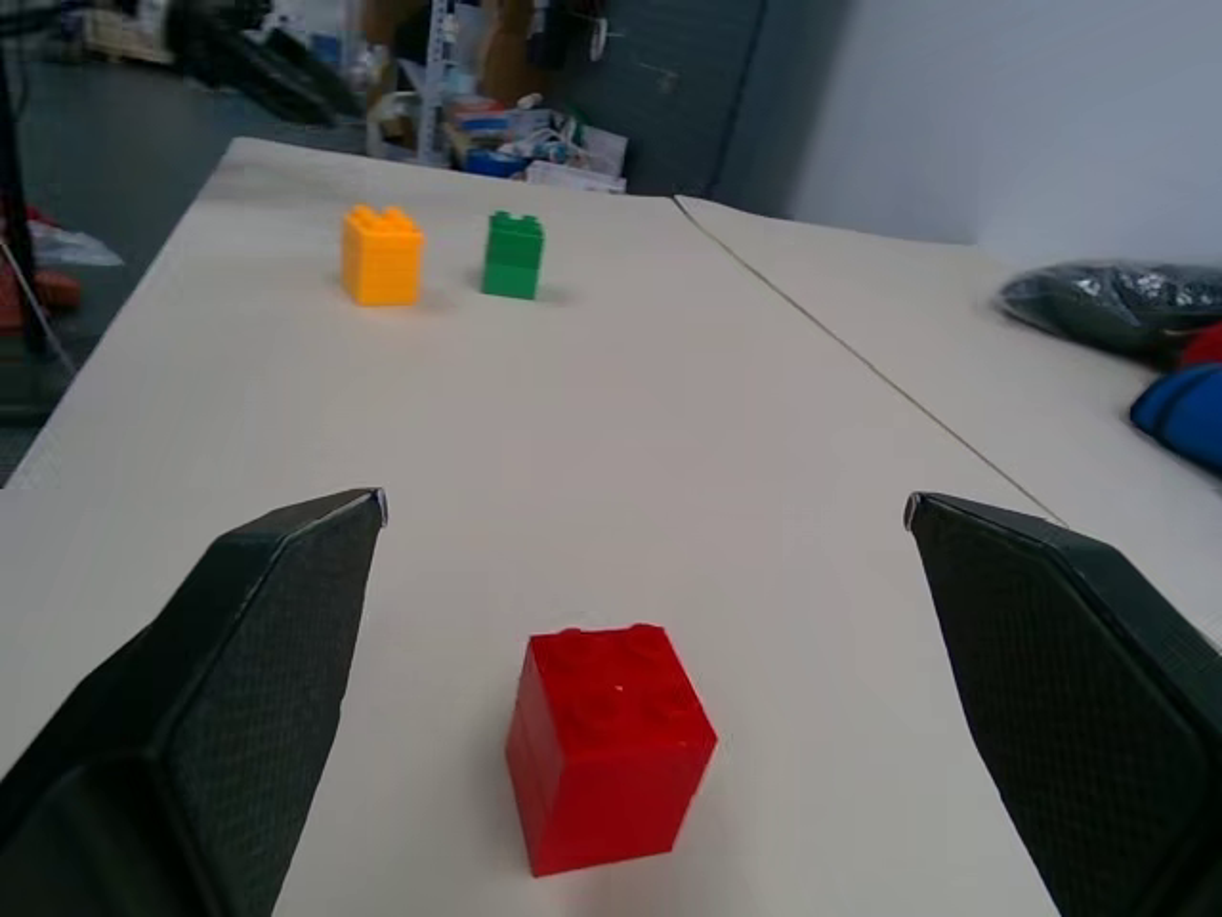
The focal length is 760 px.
The orange-yellow cube @ (384, 243) — how wide is it in reality in cm?
=> 3.7
Find the true width of the green cube @ (516, 237). In cm, please.
=> 3.0
what depth is the green cube @ (516, 237) at
In cm, please.
=> 40.4
longest dimension the green cube @ (516, 237)
In cm, please.
=> 4.3
From the camera, how far is the orange-yellow cube @ (384, 243) in cm?
=> 35.5
